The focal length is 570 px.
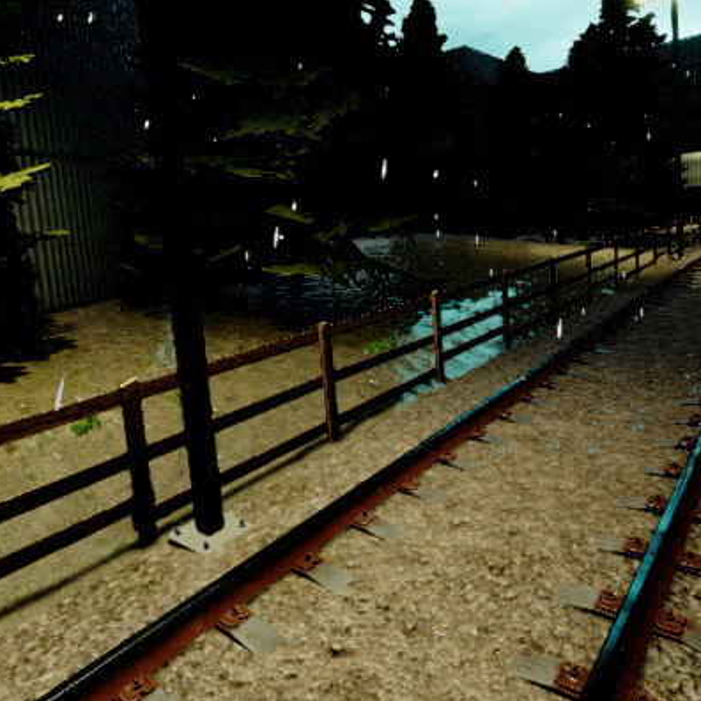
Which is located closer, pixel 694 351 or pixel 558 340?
pixel 694 351

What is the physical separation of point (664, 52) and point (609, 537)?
57.6 meters

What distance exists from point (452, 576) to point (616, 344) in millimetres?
7084

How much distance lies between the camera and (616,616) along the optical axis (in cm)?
333

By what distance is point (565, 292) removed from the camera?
15204 mm

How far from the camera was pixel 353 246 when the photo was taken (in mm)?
11929

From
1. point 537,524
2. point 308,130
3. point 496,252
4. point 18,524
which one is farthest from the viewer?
point 496,252

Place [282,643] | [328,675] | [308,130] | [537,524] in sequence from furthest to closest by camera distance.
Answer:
[308,130]
[537,524]
[282,643]
[328,675]

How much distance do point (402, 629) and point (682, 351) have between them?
754cm

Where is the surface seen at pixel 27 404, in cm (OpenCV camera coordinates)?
(-382, 62, 650)

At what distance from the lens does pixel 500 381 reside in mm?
8309

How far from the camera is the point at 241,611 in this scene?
3728 millimetres

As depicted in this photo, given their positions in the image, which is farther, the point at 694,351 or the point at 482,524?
the point at 694,351

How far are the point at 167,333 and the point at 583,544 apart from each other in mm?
7609

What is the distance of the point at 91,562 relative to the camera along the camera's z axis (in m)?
4.77

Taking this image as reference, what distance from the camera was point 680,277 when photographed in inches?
653

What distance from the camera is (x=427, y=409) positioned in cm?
754

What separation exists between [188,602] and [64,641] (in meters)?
0.88

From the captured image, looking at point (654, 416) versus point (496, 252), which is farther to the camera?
point (496, 252)

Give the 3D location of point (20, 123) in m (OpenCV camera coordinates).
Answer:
(-6.21, -4.27, 9.73)

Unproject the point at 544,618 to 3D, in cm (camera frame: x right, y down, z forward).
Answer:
(112, 155, 367)

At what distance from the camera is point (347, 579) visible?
4.11 metres

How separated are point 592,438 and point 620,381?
2.14 m
